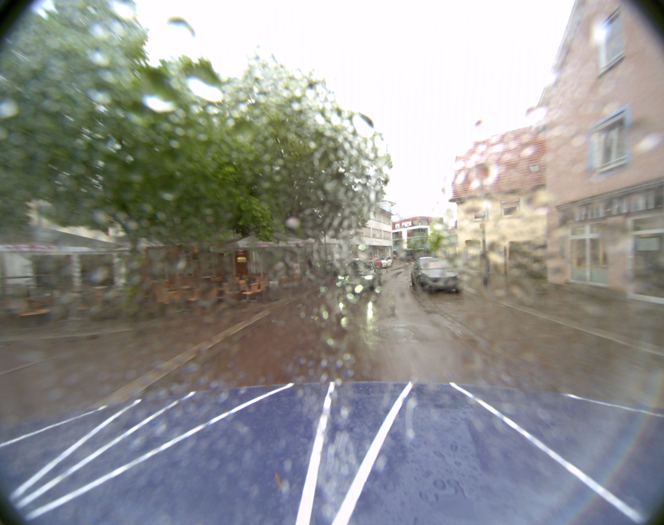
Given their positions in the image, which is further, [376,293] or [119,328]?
[376,293]

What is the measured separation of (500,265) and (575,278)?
6.95 metres

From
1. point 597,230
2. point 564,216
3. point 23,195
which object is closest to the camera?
point 23,195

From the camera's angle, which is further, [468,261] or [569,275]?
[468,261]

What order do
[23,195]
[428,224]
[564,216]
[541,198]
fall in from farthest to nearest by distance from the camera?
[428,224], [541,198], [564,216], [23,195]

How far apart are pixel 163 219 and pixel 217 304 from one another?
364 cm

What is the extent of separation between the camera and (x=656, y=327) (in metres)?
5.41

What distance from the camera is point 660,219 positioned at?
5.53 meters

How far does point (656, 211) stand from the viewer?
5572mm

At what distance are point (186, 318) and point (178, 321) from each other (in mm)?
361

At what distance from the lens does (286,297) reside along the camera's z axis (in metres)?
10.2

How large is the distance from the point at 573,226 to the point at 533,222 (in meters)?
9.99

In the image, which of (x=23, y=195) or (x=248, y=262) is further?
(x=248, y=262)

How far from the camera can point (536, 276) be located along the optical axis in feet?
39.8

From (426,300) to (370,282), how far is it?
271 cm

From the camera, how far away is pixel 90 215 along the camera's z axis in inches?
297

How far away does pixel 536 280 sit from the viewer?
39.7ft

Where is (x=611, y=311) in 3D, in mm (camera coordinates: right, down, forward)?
(7874, 1324, 6608)

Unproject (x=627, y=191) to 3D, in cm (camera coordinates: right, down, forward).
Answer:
(788, -196, 625)

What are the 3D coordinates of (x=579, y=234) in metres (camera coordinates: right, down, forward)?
(8.32, -1.04, 7.89)

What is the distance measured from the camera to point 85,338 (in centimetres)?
571

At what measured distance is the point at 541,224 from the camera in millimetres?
15843

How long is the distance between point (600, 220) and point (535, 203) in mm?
11053
